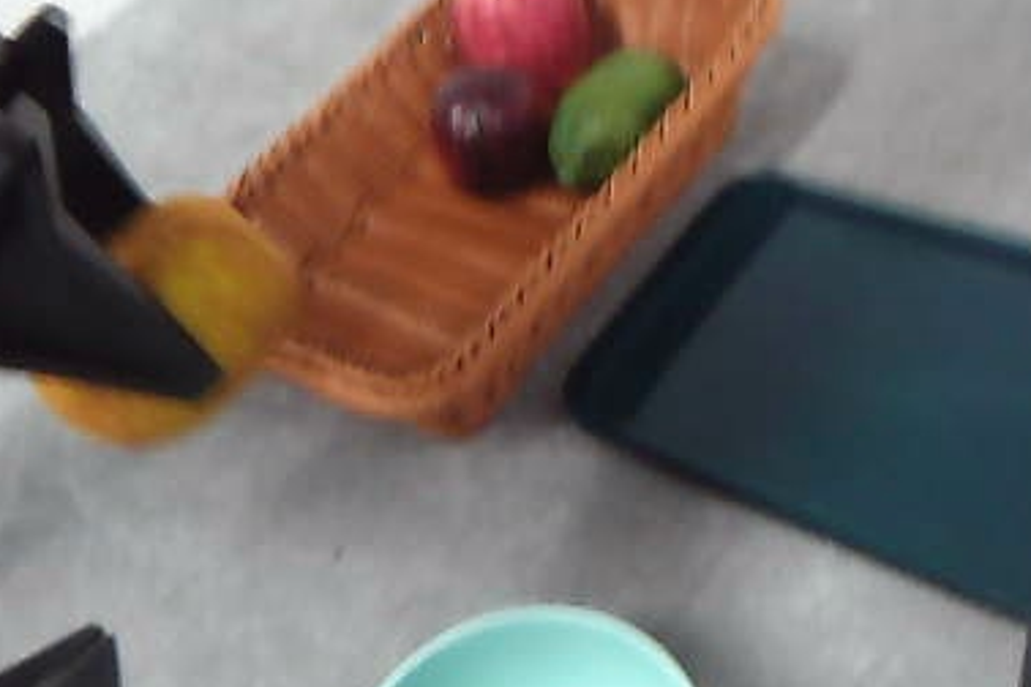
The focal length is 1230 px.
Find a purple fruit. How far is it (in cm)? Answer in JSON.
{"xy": [489, 110], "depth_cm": 57.1}
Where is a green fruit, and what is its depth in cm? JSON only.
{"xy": [631, 85], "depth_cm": 55.9}
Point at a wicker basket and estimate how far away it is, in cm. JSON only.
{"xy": [435, 287], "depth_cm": 58.3}
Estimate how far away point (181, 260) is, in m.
0.353
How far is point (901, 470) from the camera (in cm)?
45.7
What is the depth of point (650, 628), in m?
0.448
